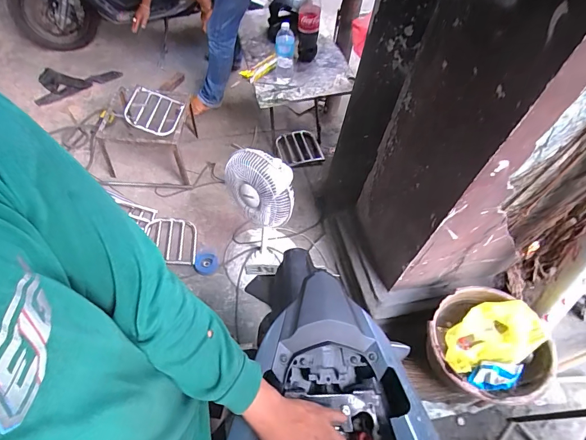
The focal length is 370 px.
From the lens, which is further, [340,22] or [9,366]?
[340,22]

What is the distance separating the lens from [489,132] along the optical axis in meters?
0.83

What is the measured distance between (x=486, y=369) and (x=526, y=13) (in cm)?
97.4

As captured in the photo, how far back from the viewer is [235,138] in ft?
7.00

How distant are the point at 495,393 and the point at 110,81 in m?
2.52

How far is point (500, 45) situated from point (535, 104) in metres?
0.14

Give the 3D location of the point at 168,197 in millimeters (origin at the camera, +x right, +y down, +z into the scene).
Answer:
(-635, -115, 1800)

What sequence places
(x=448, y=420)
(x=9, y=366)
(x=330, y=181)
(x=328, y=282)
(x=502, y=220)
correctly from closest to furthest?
(x=9, y=366) < (x=328, y=282) < (x=502, y=220) < (x=448, y=420) < (x=330, y=181)

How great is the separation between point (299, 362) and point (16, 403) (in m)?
0.42

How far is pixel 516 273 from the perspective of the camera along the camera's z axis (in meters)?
1.48

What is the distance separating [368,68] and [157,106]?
42.70 inches

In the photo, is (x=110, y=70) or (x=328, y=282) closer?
(x=328, y=282)

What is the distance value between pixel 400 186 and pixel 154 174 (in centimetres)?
127.2

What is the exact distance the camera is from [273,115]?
6.846 feet

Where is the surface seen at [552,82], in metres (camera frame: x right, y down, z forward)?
(0.447, -0.238, 0.680)

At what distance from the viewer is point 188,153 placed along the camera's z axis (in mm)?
1989

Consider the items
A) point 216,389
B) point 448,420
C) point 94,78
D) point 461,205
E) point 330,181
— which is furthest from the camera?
point 94,78

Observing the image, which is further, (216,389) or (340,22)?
(340,22)

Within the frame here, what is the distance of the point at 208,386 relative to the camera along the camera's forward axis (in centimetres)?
44.2

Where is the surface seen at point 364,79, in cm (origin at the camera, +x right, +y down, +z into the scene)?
(25.7, -51.4, 137.1)

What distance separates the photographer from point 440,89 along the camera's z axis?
970mm

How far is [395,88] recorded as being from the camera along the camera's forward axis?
1.18 m

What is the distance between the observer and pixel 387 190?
1.32 metres
